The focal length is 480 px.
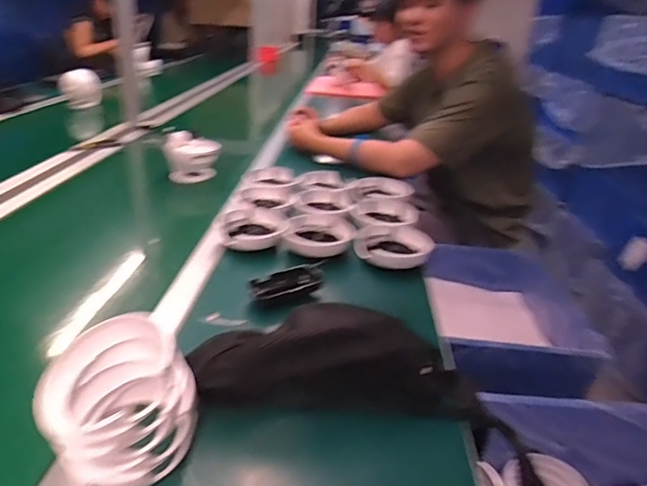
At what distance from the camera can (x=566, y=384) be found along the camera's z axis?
0.944 m

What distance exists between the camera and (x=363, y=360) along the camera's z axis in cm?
51.6

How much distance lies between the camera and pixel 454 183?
4.585 feet

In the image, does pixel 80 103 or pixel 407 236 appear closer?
pixel 407 236

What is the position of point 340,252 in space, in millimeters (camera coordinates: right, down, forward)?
(28, 15, 809)

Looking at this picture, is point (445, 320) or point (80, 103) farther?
point (80, 103)

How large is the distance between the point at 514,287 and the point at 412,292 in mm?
612

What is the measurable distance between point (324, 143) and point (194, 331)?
831mm

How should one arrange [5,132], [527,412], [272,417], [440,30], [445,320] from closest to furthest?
[272,417] < [527,412] < [440,30] < [445,320] < [5,132]

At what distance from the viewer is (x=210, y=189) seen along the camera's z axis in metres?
1.208

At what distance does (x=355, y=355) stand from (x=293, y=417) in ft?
0.293

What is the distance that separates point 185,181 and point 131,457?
0.860 m

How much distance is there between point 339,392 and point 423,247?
392mm

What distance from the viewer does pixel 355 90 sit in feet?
8.406

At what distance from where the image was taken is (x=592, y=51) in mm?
2439

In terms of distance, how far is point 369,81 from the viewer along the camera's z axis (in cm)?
256.1

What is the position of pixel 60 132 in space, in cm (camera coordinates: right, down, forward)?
(-113.0, -47.7, 193.2)

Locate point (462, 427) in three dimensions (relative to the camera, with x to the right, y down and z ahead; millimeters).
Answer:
(140, 187, 515)

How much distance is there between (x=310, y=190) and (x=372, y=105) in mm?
733

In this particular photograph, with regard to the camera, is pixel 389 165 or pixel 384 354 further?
pixel 389 165

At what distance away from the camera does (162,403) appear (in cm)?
40.9

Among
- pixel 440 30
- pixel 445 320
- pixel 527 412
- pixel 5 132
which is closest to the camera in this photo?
pixel 527 412

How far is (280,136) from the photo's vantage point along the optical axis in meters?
1.400
